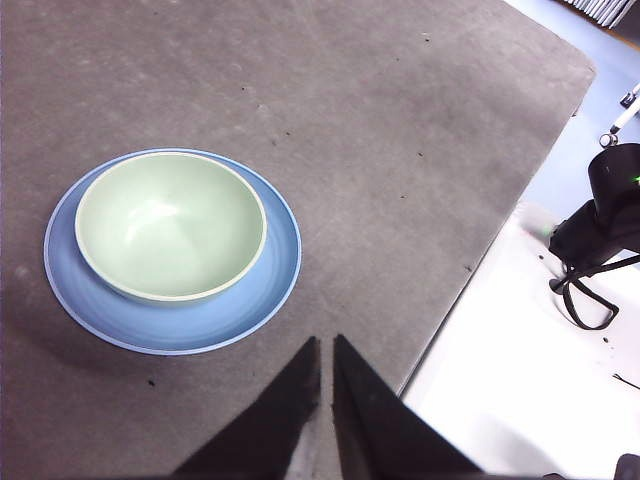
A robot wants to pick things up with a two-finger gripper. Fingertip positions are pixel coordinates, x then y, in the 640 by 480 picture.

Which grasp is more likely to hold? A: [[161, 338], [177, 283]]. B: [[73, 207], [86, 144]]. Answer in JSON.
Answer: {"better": "A", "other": "finger_hits_object"}

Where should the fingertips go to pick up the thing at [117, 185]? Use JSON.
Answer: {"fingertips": [[147, 275], [159, 323]]}

